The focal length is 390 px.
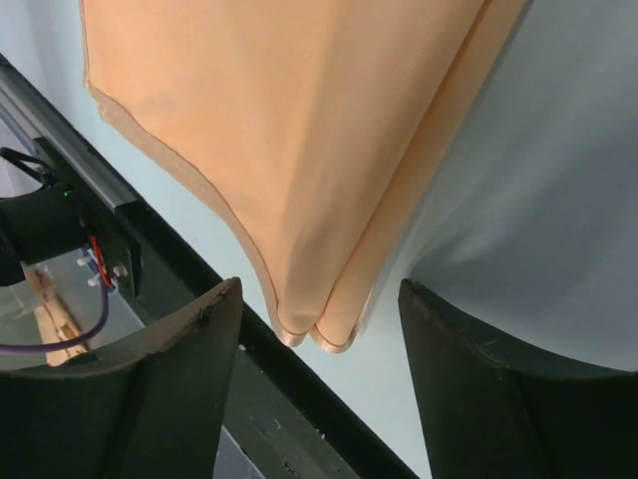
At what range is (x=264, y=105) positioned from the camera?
164 mm

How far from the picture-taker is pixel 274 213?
7.20 inches

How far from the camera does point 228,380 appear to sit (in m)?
0.13

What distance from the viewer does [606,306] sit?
0.11 meters

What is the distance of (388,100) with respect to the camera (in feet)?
0.40

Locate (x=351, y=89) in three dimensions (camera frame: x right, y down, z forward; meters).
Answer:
(0.010, -0.049, 0.132)

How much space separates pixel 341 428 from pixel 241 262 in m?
0.12

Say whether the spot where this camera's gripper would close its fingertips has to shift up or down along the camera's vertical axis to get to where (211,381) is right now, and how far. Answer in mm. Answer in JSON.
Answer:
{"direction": "down", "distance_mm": 25}

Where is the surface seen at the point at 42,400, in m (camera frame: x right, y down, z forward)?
(-0.035, 0.021, 0.048)

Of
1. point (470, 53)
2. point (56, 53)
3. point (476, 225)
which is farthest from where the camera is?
point (56, 53)

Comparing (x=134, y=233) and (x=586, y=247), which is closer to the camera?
(x=586, y=247)

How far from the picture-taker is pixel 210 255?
25.3 cm

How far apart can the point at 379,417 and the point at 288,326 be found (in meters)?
0.07

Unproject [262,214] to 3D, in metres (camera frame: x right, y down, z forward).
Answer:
(-0.029, -0.009, 0.190)

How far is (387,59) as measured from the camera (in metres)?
0.12

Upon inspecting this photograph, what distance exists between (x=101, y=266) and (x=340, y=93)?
330 millimetres

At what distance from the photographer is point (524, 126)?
0.347ft

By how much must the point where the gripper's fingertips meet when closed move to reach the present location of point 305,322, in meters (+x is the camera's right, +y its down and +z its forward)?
(-0.006, 0.022, 0.022)

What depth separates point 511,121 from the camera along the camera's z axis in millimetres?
107

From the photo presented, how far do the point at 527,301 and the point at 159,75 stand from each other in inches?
8.35

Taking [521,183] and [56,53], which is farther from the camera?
[56,53]

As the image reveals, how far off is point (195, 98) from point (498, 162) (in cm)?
15.2

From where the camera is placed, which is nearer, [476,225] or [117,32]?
[476,225]

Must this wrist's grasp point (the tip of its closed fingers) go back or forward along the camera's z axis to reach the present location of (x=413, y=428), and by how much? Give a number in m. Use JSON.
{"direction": "forward", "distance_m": 0.031}

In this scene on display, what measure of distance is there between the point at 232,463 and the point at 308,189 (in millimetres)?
315

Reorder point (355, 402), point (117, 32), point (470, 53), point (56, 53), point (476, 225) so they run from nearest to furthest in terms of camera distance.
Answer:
1. point (470, 53)
2. point (476, 225)
3. point (355, 402)
4. point (117, 32)
5. point (56, 53)

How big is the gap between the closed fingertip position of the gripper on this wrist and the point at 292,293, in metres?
0.03
